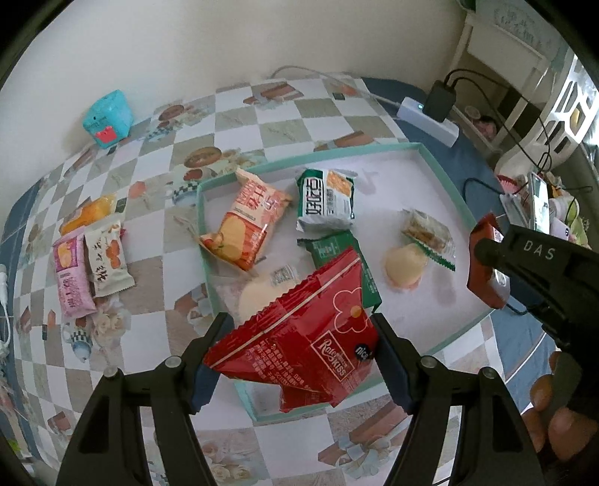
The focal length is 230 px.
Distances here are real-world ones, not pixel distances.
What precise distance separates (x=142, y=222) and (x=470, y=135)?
0.608 meters

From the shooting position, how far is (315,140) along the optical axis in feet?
0.921

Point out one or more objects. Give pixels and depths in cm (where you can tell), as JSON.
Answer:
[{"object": "teal toy", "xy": [106, 118]}, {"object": "orange biscuit pack", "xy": [247, 221], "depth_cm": 19.1}, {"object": "green-white pack", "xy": [327, 200], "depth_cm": 21.0}, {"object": "clear wafer pack", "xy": [426, 232]}, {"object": "red Rose Kiss snack bag", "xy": [299, 340], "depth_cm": 7.8}, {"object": "white pack", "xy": [106, 262], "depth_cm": 18.4}]

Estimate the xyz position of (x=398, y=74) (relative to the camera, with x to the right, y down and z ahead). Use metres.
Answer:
(0.235, -0.429, 0.373)

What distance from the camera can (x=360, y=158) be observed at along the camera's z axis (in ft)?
0.849

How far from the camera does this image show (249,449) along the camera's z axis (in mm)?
150

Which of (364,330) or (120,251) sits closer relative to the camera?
(364,330)

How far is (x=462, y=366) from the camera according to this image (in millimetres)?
181

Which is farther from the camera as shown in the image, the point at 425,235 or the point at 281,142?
the point at 281,142

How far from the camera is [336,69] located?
1.171ft

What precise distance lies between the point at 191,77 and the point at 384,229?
429 mm

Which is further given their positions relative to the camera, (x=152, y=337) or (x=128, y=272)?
(x=128, y=272)

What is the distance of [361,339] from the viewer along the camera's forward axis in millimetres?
87

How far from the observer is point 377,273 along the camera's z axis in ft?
0.703

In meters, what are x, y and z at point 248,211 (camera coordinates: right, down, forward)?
(-0.043, -0.040, 0.193)

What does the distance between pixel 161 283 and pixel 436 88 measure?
460 mm

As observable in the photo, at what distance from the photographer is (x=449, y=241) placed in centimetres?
18.7

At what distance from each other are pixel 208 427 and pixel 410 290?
0.236 meters
